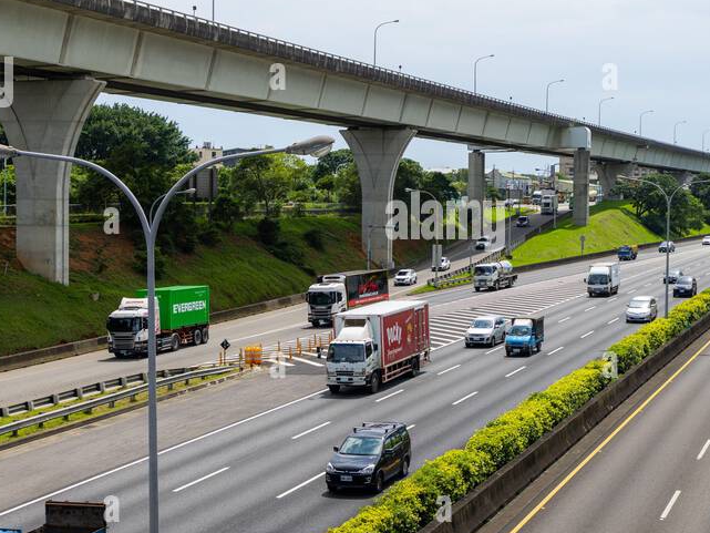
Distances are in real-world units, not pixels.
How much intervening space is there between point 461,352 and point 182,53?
2610cm

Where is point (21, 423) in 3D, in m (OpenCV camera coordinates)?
(-12.50, 5.95, 39.88)

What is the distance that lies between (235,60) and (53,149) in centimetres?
1564

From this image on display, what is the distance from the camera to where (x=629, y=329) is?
65.3 m

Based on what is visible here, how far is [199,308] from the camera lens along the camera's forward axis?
62.5 meters

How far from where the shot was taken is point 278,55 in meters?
73.0

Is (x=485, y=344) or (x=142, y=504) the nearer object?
(x=142, y=504)

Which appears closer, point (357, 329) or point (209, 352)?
point (357, 329)

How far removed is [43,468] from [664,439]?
2173 cm

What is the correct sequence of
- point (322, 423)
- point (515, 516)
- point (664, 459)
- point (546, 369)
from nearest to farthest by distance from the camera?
point (515, 516) → point (664, 459) → point (322, 423) → point (546, 369)

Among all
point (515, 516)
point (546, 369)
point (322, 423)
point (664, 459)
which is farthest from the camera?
point (546, 369)

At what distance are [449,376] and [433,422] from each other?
11.5 meters

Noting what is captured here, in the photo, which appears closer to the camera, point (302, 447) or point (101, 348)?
point (302, 447)

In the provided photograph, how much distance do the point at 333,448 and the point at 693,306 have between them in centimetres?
3809

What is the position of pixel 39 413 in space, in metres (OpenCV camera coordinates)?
(-12.47, 5.87, 41.95)

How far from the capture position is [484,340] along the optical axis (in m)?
60.6

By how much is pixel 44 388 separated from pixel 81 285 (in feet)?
59.0

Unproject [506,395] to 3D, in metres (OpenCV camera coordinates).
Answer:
(6.79, 5.74, 45.25)

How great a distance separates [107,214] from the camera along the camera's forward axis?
248 ft

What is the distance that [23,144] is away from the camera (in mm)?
60330

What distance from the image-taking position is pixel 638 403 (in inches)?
1692

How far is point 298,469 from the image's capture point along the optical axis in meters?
34.0

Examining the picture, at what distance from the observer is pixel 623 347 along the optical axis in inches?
1882
